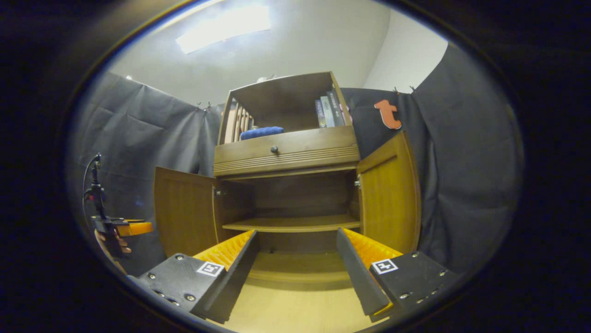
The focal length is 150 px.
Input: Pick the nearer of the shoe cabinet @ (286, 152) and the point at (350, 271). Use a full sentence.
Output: Between the shoe cabinet @ (286, 152) and the point at (350, 271), the lens is nearest to the point at (350, 271).
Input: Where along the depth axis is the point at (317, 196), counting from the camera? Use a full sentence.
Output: Looking through the camera, the point at (317, 196) is about 0.903m away.
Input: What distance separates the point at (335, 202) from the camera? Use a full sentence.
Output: The estimated depth of the point at (335, 202) from the camera is 0.883m.
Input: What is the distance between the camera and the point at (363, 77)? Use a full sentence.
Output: The camera sees the point at (363, 77) at a depth of 2.120m.
